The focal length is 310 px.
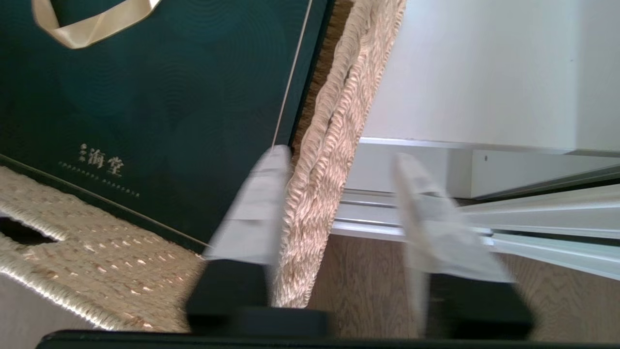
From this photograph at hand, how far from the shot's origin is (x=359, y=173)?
72.3 cm

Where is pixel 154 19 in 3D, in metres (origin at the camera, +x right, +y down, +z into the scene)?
(-0.129, -0.127, 0.251)

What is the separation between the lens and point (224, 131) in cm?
23.9

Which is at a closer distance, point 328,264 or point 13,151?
point 13,151

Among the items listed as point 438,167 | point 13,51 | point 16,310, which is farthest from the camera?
point 16,310

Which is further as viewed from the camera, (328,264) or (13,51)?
(328,264)

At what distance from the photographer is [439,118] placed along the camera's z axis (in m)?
0.248

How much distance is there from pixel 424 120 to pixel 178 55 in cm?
20.3

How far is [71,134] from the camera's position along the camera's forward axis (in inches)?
10.76

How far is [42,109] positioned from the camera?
0.274m

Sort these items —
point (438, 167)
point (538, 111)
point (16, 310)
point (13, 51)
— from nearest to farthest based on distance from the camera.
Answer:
point (538, 111), point (13, 51), point (438, 167), point (16, 310)

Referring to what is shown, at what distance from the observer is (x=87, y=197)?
10.57 inches

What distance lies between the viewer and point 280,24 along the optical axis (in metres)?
0.219

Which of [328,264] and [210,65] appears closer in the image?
[210,65]

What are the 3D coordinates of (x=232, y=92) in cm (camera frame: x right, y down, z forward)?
(-6.1, -6.3, 23.6)

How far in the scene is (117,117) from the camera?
0.266 meters

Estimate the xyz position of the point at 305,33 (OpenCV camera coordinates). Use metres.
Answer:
(-0.005, -0.099, 0.216)

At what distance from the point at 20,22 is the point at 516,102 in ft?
1.405

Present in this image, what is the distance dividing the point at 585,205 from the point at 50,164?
427mm

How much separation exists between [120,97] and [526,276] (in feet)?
2.748

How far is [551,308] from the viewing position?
687 mm

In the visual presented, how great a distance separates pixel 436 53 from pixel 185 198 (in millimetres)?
235

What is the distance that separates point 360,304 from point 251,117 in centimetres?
65.3
